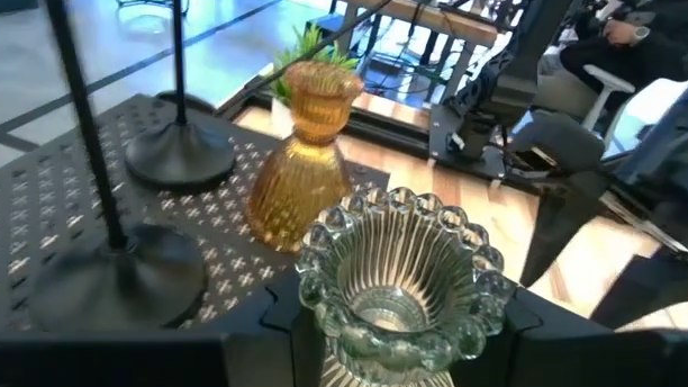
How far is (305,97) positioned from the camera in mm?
183

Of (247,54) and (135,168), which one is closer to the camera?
(135,168)

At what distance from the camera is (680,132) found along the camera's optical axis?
0.212 m

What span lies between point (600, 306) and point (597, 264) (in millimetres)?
305

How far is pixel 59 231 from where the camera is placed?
187mm

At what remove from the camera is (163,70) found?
2067mm

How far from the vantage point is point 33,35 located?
6.902 ft

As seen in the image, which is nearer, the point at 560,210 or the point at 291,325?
the point at 291,325

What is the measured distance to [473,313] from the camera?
0.070 meters

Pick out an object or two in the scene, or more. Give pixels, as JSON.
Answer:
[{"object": "clear green ribbed holder", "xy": [400, 285]}]

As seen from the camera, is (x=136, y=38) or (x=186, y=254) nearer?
(x=186, y=254)

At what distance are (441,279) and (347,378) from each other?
0.030 metres

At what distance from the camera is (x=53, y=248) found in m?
0.179

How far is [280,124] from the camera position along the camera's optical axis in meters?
0.499

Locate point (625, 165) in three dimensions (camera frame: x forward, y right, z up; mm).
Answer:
(223, 176, 17)

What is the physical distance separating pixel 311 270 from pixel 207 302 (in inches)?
4.83

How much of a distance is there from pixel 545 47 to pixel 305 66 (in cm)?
39.0

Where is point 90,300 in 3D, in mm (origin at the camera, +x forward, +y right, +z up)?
(153, -107, -45)
